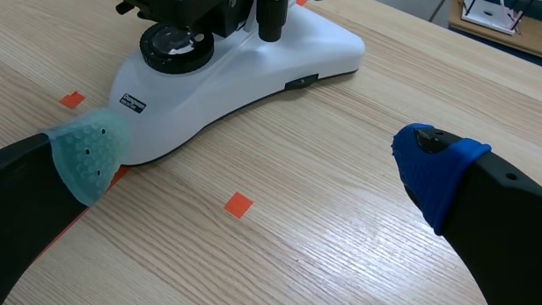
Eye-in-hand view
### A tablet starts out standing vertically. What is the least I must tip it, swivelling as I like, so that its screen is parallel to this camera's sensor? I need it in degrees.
58

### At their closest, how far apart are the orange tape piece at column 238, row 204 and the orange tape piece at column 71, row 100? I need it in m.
0.196

